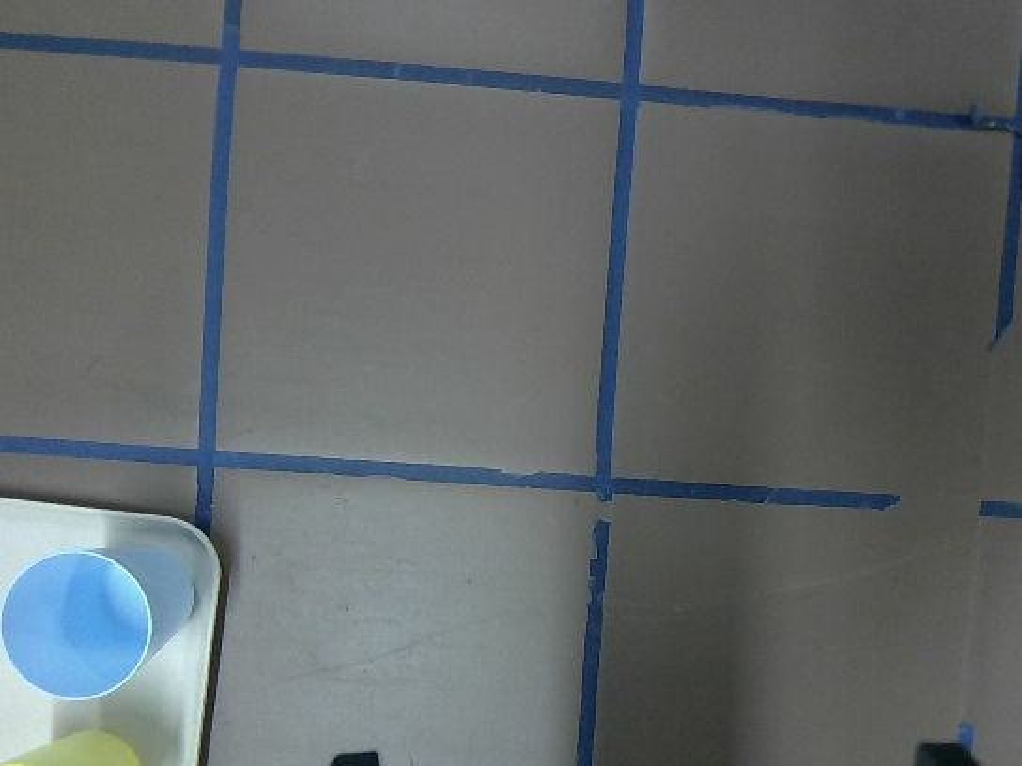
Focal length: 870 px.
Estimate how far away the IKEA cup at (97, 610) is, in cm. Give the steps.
Real span ≈ 7.7 cm
Endpoints: (97, 551), (97, 695)
Span in pixels = 695 − 551 = 144 px
Distance = focal length × real span ÷ span in pixels = 870 × 7.7 ÷ 144 = 46.5 cm
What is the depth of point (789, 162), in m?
0.531
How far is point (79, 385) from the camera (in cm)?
51.5
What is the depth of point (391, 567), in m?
0.529
